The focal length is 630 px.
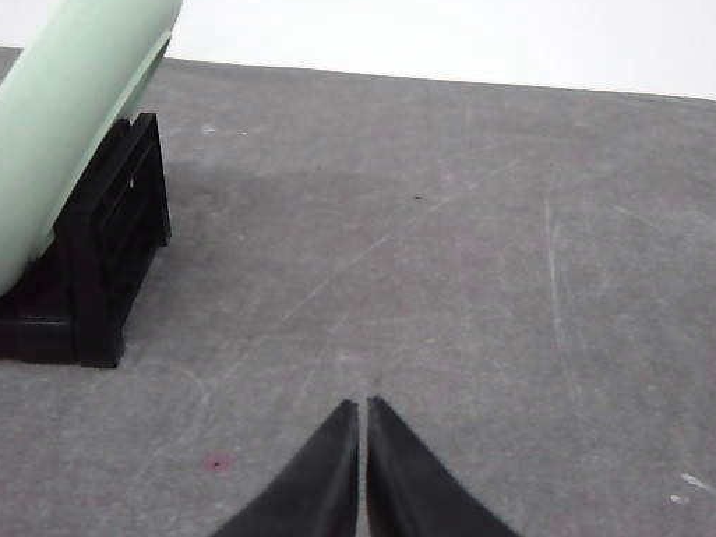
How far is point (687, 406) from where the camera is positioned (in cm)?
29.6

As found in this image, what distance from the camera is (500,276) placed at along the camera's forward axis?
0.377 meters

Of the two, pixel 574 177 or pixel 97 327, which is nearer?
pixel 97 327

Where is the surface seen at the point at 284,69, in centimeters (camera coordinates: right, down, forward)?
(-8.0, -21.6, 68.4)

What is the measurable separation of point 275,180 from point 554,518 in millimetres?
304

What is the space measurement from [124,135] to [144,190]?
30 mm

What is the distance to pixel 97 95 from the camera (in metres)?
0.217

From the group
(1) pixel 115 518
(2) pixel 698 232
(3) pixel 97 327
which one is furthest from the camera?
(2) pixel 698 232

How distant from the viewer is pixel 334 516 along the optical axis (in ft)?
0.271

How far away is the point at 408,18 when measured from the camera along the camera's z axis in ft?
2.159

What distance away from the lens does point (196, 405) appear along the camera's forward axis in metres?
0.274

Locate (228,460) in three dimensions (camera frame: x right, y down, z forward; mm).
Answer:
(-52, 77, 251)

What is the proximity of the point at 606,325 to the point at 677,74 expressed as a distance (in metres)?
0.461

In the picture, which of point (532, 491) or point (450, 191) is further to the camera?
point (450, 191)

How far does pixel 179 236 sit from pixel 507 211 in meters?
0.225

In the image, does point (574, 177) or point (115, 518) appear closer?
point (115, 518)

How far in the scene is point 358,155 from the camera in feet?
1.669

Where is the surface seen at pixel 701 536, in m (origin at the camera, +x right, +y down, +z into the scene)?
(0.130, 0.101, 0.239)

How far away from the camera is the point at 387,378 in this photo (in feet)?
0.974

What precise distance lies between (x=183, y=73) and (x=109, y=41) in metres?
0.455

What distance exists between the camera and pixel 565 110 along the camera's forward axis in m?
0.637

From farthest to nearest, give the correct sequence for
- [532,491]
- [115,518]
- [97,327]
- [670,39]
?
[670,39], [97,327], [532,491], [115,518]

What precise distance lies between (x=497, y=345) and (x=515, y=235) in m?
0.118
